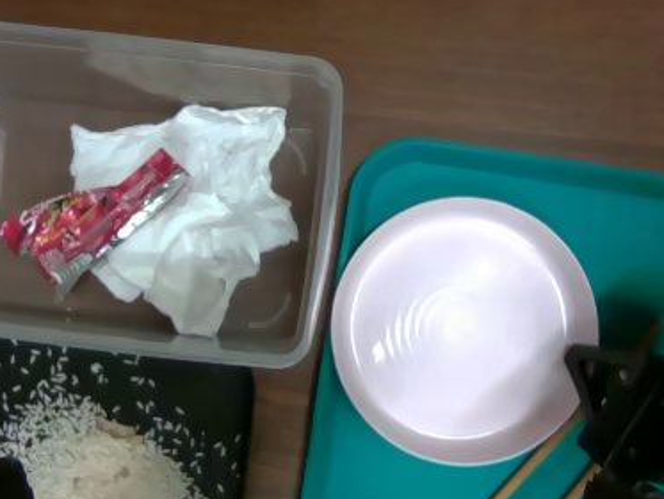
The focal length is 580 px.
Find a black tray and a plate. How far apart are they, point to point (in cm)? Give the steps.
Black tray: pixel (198, 389), depth ≈ 42.6 cm
Plate: pixel (463, 305), depth ≈ 42.3 cm
Offset in the image plane ≈ 20.4 cm
Depth offset = 42.6 - 42.3 = 0.3 cm
Distance = √(offset in the image plane² + depth offset²) = √(20.4² + 0.3²) = 20.4 cm
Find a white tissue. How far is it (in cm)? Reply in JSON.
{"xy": [184, 261], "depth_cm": 41.3}
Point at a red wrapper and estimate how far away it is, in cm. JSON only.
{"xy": [77, 225], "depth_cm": 40.4}
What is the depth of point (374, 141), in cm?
43.9
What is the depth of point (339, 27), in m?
0.445
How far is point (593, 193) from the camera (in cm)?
43.0
